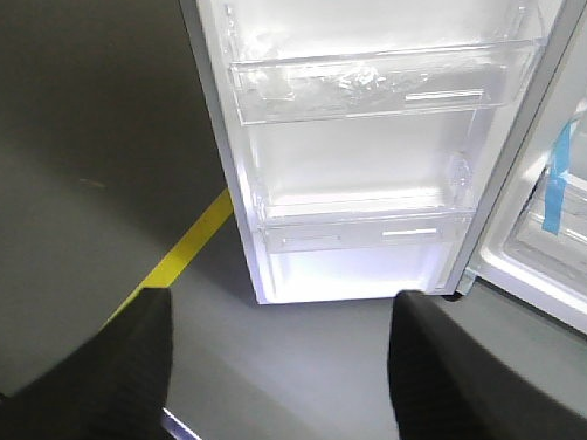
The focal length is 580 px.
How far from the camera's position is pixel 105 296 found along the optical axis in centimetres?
122.6

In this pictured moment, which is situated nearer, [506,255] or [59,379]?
[59,379]

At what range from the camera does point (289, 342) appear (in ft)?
3.86

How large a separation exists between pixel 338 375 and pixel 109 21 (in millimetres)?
1237

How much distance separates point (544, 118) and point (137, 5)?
1365 millimetres

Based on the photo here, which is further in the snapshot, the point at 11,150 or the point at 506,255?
the point at 11,150

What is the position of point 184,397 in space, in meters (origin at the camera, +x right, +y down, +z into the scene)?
(-0.208, 0.337, 1.129)

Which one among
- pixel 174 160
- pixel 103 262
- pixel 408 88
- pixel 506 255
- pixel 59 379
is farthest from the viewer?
pixel 174 160

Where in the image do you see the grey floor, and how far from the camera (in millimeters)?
(309,375), 1137 millimeters

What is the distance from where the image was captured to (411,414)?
113 mm

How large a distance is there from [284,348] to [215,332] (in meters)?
0.15

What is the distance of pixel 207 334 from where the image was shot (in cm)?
119.6

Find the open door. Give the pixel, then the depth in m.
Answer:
(367, 157), 0.770 m

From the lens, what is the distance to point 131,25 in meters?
1.69

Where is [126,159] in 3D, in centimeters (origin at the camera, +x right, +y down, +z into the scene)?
(-40.9, -14.8, 141.6)

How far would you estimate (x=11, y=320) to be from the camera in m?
1.20

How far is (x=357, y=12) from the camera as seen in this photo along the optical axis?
22.13 inches

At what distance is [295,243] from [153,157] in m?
0.66

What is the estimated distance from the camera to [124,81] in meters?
1.57
